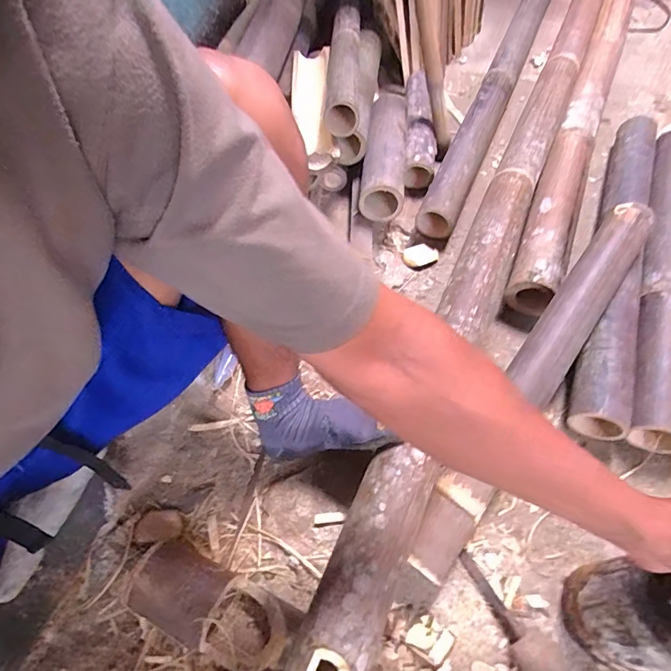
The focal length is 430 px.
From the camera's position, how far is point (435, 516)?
503 millimetres

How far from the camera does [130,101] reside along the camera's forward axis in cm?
17.1

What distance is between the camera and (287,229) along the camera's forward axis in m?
0.228

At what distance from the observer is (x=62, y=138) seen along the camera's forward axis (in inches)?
6.63

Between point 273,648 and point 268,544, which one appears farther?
point 268,544

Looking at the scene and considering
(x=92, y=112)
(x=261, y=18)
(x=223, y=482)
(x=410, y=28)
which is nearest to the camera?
(x=92, y=112)

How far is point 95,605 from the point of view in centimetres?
52.0

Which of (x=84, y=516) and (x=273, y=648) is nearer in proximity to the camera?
(x=273, y=648)

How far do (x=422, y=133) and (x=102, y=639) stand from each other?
3.224 ft

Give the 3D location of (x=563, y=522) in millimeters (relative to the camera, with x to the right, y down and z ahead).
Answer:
(294, 240, 556)

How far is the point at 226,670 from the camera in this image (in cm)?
48.9

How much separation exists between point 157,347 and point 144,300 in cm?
6.6

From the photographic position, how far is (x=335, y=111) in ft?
2.447

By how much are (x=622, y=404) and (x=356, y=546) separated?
391 mm

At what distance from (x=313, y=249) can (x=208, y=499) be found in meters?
0.485

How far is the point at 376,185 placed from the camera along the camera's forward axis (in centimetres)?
76.3

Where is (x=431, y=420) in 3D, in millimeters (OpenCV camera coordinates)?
(67, 60, 304)

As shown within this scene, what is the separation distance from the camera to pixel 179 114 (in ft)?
0.596

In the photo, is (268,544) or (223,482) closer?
(268,544)

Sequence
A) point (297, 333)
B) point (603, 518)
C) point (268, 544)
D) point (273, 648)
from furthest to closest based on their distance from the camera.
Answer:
point (268, 544) → point (273, 648) → point (603, 518) → point (297, 333)

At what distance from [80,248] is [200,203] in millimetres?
65

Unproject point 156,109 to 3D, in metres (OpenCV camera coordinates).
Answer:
(-0.073, -0.092, 0.177)

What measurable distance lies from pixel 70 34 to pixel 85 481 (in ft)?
1.903
